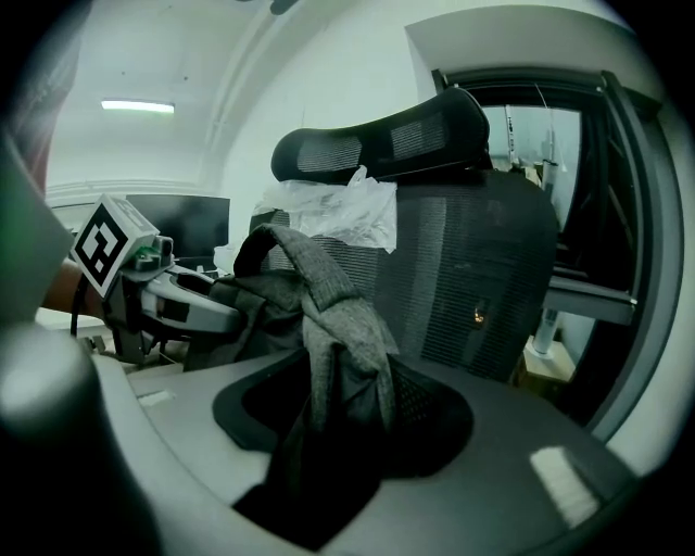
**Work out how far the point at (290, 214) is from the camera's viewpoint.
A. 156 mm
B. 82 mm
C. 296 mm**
C

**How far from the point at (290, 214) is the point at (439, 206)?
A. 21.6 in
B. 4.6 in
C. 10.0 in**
C

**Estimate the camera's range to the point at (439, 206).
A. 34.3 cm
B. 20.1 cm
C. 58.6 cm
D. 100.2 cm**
B

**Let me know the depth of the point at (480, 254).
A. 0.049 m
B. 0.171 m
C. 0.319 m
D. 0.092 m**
B

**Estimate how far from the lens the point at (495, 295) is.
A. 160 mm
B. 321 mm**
A

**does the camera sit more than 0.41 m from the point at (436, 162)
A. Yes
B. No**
B

